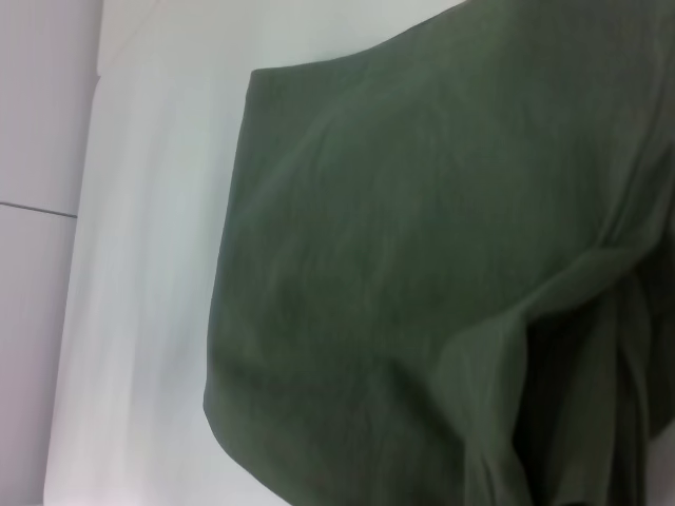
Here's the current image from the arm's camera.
**Question:** Does the camera see the point at 198,230 at a greater distance than the point at 559,346?
**Answer:** Yes

**Question:** Given the point at 399,18 and the point at 199,208, return the one farther from the camera. Answer in a sentence.
**Answer:** The point at 199,208 lies farther out.

**Question:** the camera and the point at 622,247 less than 10 cm apart?
**Answer:** No

**Question:** Depth ordering question: the point at 591,381 in front of the point at 201,176 relative to the camera?
**Answer:** Yes

